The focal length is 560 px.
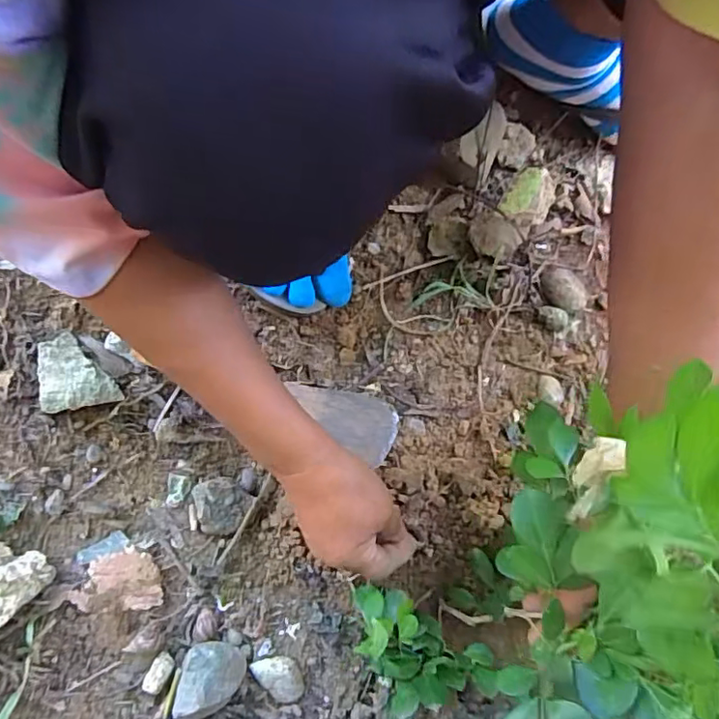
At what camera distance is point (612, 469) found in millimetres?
210

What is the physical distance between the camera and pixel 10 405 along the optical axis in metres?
0.46

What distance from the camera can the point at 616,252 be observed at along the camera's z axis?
1.007 feet

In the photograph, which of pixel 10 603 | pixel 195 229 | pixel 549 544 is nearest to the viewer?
pixel 195 229

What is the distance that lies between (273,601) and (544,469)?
0.26 meters

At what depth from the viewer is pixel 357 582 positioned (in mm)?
457

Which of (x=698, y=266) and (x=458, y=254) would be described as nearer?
(x=698, y=266)

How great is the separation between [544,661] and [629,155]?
0.30 meters

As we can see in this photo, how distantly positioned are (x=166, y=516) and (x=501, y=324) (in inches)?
14.30

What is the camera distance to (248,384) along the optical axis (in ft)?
1.14

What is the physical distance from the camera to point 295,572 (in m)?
0.46

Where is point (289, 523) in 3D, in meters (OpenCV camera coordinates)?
(-0.061, 0.143, 0.464)

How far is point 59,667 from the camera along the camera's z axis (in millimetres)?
412

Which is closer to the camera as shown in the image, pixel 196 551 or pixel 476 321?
pixel 196 551

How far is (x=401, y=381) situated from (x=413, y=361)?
0.073 feet

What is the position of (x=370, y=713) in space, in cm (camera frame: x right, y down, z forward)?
(0.8, 28.1, 41.7)

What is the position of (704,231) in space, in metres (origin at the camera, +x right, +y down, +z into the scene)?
(0.150, -0.054, 0.255)

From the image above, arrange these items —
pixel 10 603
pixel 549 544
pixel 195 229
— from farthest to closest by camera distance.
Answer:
pixel 10 603
pixel 549 544
pixel 195 229

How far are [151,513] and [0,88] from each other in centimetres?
35.4

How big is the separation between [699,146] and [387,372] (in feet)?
1.07

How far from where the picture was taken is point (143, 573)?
17.14 inches

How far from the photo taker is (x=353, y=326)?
1.759 ft
